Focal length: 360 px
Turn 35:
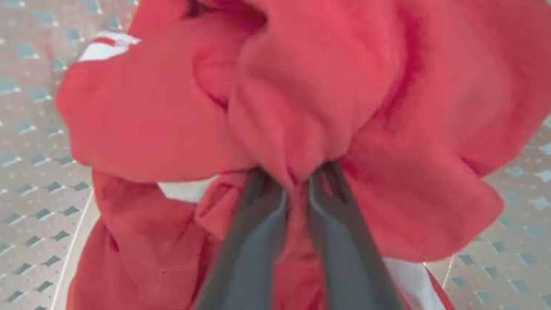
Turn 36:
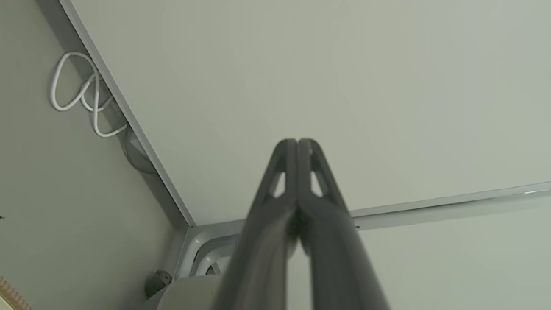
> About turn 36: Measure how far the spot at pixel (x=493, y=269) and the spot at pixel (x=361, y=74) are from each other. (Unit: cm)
Approx. 71.5 cm
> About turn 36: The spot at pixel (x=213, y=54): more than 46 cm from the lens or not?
Yes
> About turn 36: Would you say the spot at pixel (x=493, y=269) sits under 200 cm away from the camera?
Yes
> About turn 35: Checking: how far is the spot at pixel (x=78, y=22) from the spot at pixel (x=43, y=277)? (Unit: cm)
Approx. 12.6 cm
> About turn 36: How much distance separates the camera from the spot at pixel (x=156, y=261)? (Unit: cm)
Approx. 94.2 cm
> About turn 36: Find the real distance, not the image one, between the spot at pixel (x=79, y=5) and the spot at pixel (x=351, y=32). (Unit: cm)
Approx. 50.6 cm
